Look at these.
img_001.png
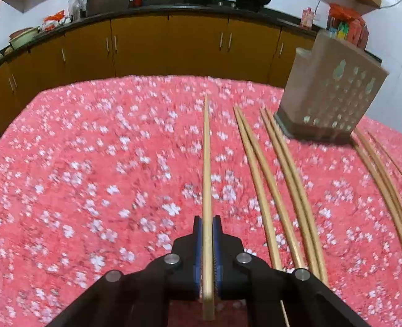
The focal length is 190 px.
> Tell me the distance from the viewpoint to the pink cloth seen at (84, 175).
about 161 mm
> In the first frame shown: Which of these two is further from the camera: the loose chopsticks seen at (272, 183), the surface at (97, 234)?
the loose chopsticks seen at (272, 183)
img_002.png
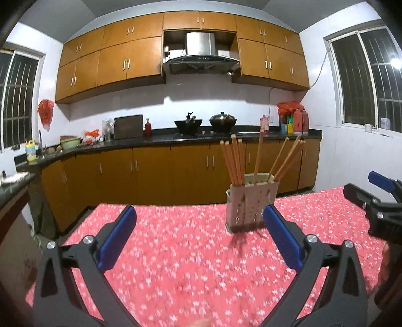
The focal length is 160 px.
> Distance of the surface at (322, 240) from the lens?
about 286 mm
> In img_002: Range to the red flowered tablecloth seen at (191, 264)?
about 286 mm
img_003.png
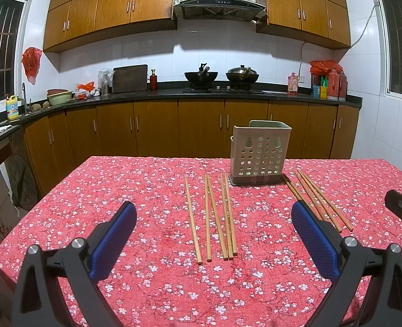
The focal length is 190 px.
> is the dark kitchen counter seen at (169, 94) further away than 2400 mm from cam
no
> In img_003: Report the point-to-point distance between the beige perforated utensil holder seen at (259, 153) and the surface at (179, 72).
about 1785 mm
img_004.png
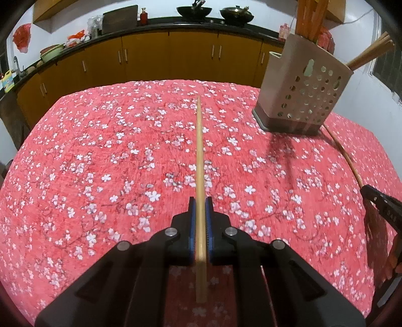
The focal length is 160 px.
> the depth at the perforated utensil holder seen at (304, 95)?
about 158 mm
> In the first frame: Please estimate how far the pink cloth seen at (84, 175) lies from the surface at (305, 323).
about 198 mm
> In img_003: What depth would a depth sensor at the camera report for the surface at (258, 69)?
about 1853 mm
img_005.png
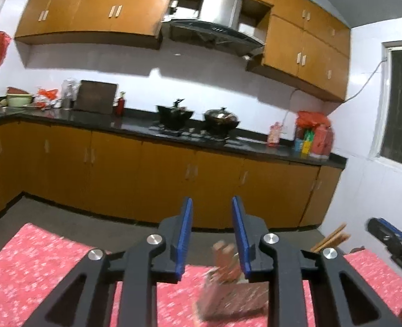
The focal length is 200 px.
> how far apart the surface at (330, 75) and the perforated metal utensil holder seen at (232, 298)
about 2169 mm
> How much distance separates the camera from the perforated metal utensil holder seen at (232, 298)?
about 268 mm
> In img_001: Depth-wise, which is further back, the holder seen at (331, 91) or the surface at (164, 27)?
the surface at (164, 27)
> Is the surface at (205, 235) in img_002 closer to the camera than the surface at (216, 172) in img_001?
no
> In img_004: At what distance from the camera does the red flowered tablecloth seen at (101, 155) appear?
about 155 mm
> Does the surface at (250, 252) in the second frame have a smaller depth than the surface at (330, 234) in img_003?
no
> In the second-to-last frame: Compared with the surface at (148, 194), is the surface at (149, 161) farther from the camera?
yes
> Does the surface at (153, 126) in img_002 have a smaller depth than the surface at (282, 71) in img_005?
no
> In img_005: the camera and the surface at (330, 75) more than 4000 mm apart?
no
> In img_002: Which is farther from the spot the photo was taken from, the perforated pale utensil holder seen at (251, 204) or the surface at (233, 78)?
the surface at (233, 78)
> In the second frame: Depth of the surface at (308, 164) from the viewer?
about 1682 mm
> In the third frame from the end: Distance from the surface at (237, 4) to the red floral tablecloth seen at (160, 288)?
about 1907 mm
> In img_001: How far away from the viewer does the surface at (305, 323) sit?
about 37 mm
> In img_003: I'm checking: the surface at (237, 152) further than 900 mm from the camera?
no
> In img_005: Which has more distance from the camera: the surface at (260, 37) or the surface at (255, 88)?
the surface at (255, 88)
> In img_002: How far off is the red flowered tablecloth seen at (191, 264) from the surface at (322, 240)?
about 355 mm
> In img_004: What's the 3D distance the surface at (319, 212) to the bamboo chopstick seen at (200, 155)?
about 150 mm
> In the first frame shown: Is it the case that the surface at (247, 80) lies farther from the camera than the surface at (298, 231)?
yes
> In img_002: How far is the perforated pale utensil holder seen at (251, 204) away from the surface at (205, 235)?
about 148 mm
